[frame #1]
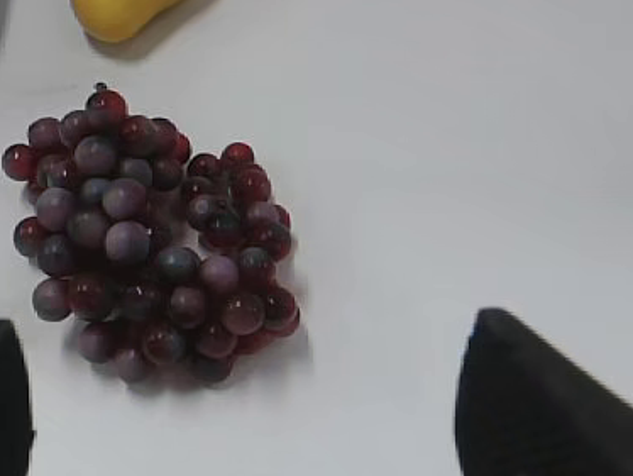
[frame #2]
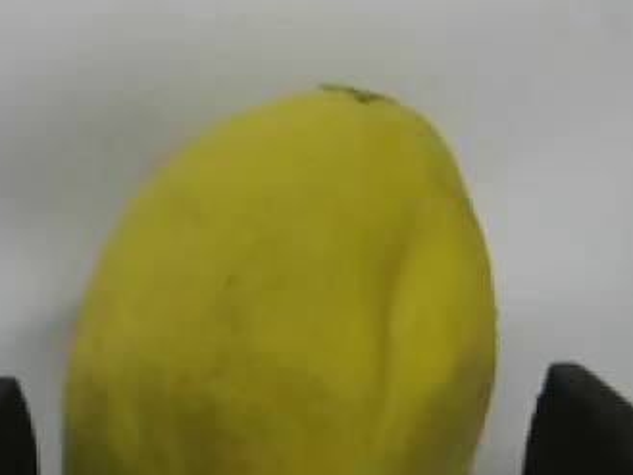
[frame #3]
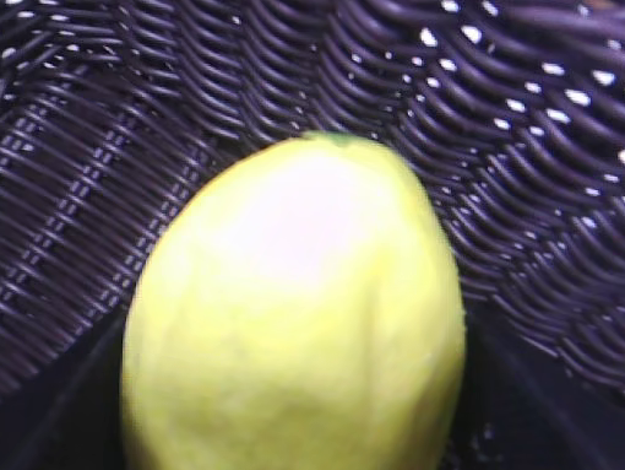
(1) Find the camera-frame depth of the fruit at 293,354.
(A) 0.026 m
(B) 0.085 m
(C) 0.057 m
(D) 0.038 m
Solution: B
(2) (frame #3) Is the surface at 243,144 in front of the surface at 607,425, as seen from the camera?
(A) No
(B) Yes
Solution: A
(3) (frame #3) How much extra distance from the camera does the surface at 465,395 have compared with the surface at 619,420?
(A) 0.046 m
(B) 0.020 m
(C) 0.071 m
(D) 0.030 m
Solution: D
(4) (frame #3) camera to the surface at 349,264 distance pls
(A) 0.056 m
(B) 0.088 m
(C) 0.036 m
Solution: B
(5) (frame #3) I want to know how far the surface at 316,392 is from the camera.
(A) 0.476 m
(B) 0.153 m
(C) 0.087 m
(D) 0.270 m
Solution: C
